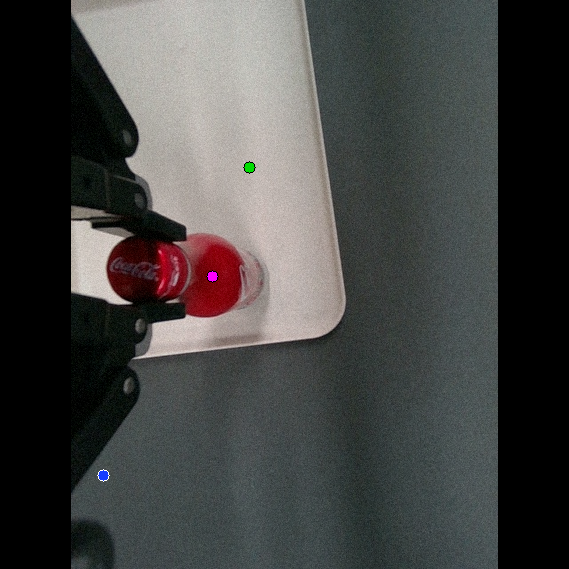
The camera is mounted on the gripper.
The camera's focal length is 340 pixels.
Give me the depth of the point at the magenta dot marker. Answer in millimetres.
175 millimetres
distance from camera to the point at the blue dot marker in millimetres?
328 millimetres
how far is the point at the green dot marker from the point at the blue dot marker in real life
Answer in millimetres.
329 millimetres
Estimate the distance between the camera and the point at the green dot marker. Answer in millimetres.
332 millimetres
